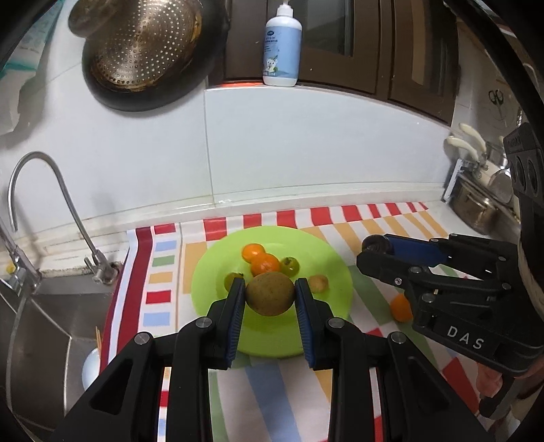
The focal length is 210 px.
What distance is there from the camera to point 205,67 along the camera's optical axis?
21.0 centimetres

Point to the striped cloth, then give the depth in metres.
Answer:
(391, 221), 0.420 metres

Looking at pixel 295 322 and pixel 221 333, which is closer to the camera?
pixel 221 333

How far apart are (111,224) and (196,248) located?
0.610 ft

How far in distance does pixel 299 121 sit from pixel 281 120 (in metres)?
0.032

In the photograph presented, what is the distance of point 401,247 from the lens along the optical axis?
13.7 cm

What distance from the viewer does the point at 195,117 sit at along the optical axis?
0.269m

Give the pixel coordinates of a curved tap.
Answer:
(69, 199)

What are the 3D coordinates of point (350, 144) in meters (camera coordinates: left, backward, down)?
(-0.159, -0.362, -0.170)

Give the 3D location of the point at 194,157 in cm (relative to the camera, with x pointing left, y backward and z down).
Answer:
(12.2, -30.9, -11.9)

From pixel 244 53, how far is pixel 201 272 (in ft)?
1.225

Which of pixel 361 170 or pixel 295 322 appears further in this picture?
pixel 361 170

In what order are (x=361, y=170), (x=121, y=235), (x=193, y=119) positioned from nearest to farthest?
(x=193, y=119), (x=121, y=235), (x=361, y=170)

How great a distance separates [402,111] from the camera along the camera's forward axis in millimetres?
331

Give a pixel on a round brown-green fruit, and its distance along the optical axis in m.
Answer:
(270, 299), 0.107 m

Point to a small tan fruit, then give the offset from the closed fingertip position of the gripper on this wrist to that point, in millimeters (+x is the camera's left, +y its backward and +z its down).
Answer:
[319,283], offset (-65, -128, 33)

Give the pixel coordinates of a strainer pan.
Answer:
[143,51]

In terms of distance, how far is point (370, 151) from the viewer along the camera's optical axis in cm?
38.2

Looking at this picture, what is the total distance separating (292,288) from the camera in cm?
11.3

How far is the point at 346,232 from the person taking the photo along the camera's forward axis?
0.384 meters

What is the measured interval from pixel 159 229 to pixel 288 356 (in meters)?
0.301

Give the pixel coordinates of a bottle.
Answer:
[282, 44]

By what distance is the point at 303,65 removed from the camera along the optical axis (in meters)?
0.302
